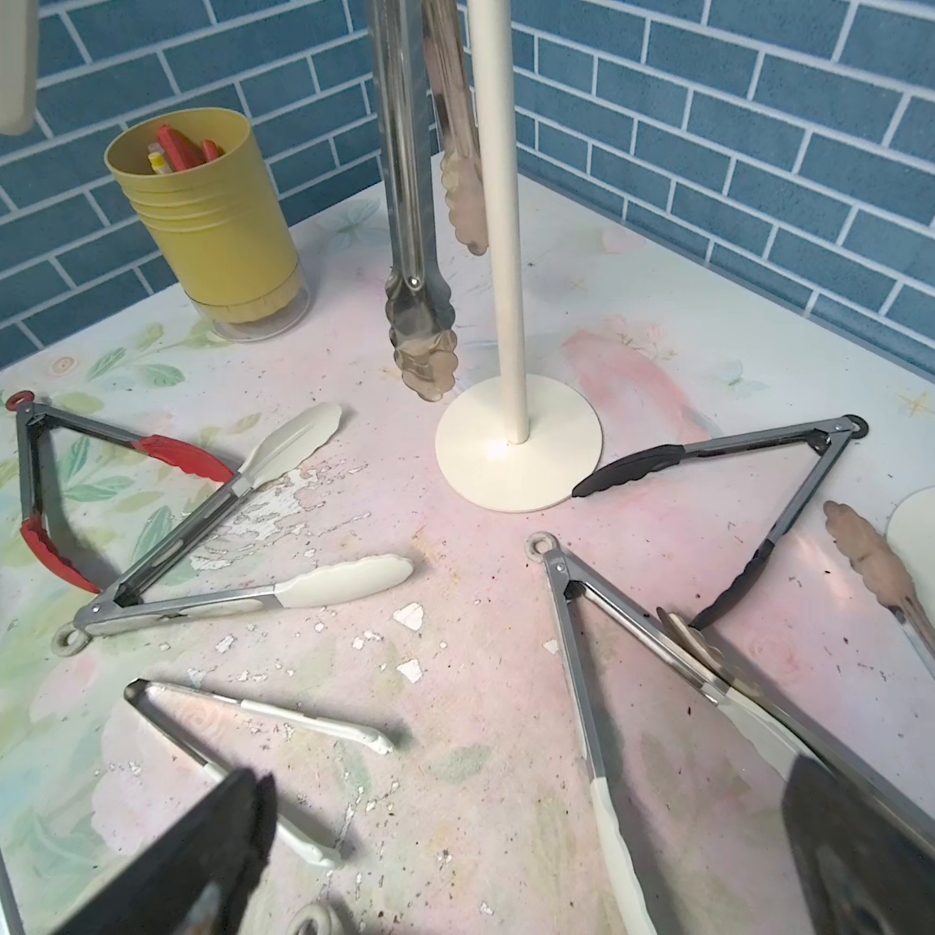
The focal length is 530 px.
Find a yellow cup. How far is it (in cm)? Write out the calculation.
Position in the image: (208, 209)
Edge pixels: (164, 256), (273, 188)
Size in the image = √((273 - 164)² + (256 - 188)²) = 128 px
True size ≈ 11.0 cm
Depth = focal length · true size / size in the image = 530 · 11.0 / 128 = 45.5 cm
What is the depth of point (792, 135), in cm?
47.9
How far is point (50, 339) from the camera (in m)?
0.593
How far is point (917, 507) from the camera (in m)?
0.405
